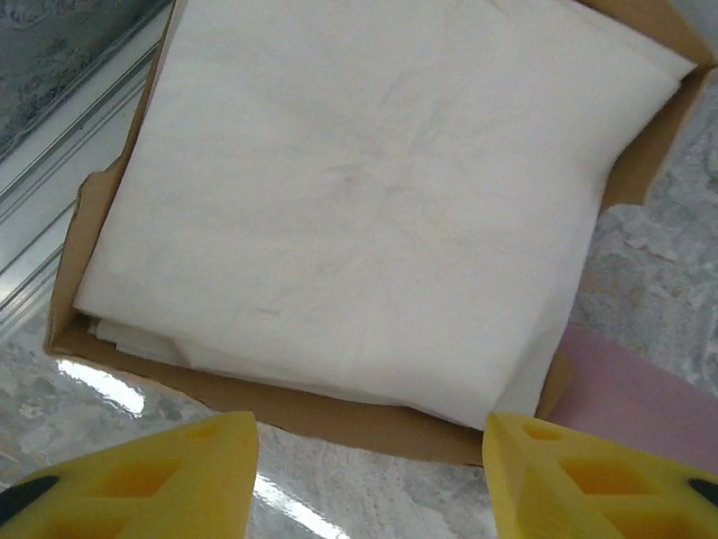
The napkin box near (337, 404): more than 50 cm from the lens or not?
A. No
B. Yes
A

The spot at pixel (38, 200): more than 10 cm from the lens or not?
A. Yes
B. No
A

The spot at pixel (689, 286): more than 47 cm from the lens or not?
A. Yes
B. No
B

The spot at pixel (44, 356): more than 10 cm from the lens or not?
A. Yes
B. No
A

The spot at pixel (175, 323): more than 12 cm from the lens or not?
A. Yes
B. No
A

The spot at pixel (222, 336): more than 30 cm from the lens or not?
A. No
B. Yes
A

